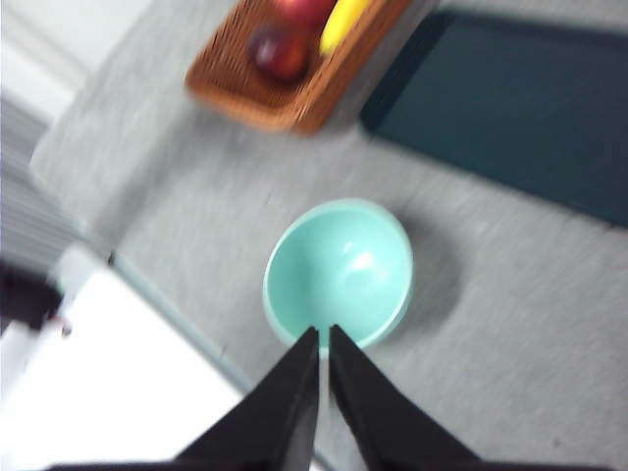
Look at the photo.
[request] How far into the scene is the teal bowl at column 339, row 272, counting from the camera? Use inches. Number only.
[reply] 15.2
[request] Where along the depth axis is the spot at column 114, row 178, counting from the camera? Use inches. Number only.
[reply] 23.4
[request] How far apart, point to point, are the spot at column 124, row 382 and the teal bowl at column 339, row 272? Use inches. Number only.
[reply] 9.8
